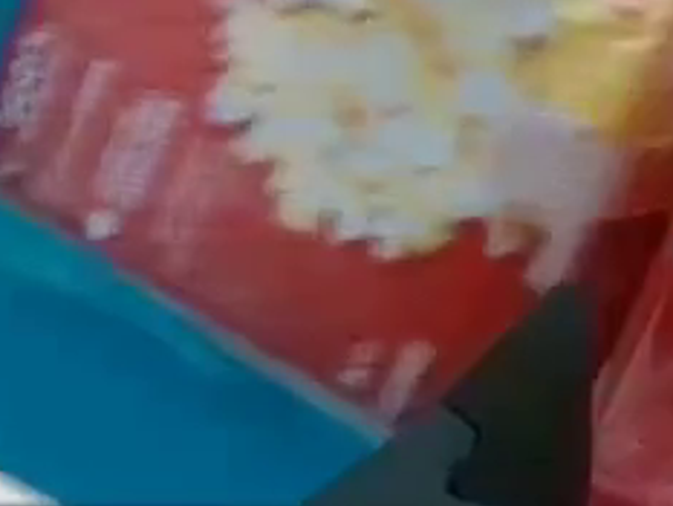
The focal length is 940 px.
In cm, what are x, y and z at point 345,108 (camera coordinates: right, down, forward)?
(0.2, -1.9, 12.7)

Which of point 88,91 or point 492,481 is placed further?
point 88,91

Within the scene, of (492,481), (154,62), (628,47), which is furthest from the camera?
(154,62)

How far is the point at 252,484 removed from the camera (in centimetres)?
14.7

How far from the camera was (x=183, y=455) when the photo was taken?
0.150 metres

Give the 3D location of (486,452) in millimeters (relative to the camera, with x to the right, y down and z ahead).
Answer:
(11, 14, 67)

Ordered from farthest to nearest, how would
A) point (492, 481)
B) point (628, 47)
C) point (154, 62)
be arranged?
1. point (154, 62)
2. point (628, 47)
3. point (492, 481)

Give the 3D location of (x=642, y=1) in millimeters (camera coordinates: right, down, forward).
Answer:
(36, -30, 105)

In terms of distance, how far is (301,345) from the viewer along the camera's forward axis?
0.444ft

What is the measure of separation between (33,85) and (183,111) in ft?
0.086

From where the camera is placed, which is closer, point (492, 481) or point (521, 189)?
point (492, 481)

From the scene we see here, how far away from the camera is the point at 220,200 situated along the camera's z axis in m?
0.137

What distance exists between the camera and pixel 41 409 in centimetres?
15.4

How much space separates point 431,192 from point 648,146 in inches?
1.15

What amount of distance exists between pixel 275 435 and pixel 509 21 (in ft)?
0.236

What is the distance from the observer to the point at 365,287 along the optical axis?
0.425 ft

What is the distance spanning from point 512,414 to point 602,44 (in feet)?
0.181

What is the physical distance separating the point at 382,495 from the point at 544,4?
7.0 centimetres

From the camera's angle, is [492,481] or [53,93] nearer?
[492,481]

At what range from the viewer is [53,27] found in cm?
14.6

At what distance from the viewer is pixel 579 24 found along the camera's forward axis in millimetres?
110

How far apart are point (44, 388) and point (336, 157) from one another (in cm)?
6.0

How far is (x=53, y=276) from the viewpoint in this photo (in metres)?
0.162
